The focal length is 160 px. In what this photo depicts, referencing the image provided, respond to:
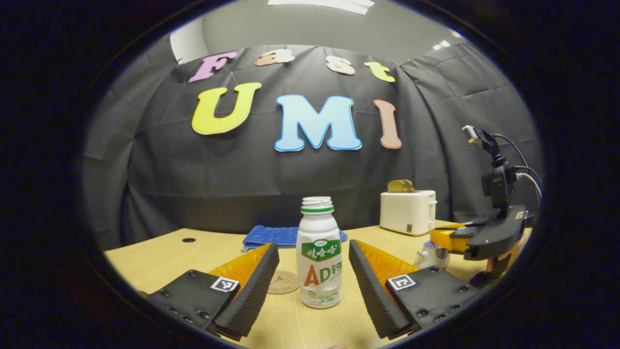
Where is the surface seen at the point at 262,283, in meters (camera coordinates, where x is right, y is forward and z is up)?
(-0.034, 0.082, -0.087)

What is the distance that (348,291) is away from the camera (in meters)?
0.220

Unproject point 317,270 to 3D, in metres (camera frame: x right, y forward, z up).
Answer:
(0.009, 0.169, -0.139)

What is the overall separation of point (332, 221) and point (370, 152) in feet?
1.951

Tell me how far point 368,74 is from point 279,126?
0.764m

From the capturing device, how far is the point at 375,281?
0.069 m

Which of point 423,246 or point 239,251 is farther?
point 239,251

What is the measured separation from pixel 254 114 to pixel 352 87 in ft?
1.880

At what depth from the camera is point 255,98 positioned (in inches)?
24.24

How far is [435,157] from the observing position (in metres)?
0.718

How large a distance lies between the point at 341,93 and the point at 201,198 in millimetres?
894

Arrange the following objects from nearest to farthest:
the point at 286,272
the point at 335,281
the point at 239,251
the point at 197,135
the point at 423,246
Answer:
the point at 335,281, the point at 423,246, the point at 286,272, the point at 239,251, the point at 197,135

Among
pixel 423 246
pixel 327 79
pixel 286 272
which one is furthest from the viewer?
pixel 327 79

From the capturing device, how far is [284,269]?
32.4 cm

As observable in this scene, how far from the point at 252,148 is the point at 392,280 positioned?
63.6 centimetres

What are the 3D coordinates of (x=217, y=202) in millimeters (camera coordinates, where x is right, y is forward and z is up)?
(-384, 555, -123)

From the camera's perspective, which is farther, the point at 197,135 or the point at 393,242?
the point at 197,135

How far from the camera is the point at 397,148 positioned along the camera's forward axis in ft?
2.395

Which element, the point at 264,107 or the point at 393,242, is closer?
the point at 393,242

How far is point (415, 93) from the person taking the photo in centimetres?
78.1

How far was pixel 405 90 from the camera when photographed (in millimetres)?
810

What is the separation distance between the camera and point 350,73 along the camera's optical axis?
0.744 m

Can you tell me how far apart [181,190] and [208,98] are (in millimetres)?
521
